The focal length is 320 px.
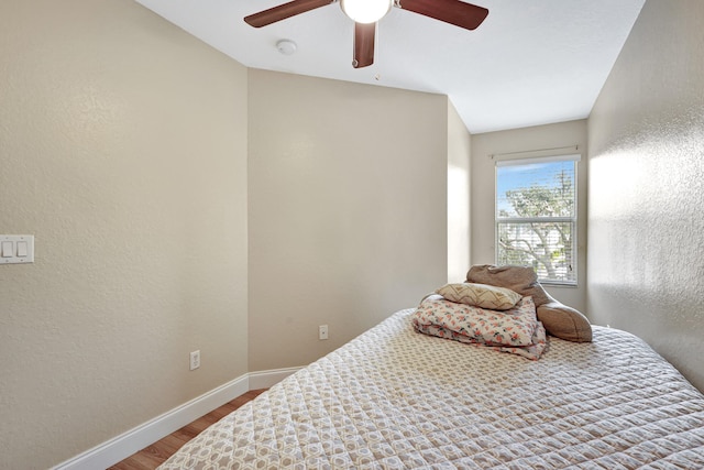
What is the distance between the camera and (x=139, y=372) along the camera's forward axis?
1748 millimetres

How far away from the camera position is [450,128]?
9.91 feet

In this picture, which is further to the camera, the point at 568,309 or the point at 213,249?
the point at 213,249

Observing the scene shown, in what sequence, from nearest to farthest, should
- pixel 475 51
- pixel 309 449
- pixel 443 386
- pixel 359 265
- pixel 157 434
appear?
pixel 309 449, pixel 443 386, pixel 157 434, pixel 475 51, pixel 359 265

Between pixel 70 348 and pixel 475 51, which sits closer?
pixel 70 348

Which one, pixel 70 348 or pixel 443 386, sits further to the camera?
pixel 70 348

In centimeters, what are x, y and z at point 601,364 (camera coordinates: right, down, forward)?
(100, 52, 129)

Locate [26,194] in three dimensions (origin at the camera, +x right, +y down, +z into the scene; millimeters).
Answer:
(-1364, -171, 1352)

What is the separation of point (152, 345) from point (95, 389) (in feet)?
1.01

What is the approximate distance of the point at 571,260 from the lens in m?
3.58

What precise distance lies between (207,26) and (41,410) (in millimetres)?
2124

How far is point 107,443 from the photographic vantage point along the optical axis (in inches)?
62.9

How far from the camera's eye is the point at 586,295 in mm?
3424

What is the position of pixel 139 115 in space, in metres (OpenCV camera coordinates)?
(-1.15, -0.65, 1.75)

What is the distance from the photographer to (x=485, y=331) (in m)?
1.53

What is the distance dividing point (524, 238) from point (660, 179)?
95.1 inches

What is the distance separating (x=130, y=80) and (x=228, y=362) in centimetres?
183

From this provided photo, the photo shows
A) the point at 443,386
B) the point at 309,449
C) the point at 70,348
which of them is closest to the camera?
the point at 309,449

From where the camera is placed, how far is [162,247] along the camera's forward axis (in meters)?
1.87

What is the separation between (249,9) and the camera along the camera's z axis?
1.77 metres

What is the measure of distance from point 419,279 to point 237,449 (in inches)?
88.7

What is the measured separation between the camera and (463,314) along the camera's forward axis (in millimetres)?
1658

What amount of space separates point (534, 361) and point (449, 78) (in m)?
2.16
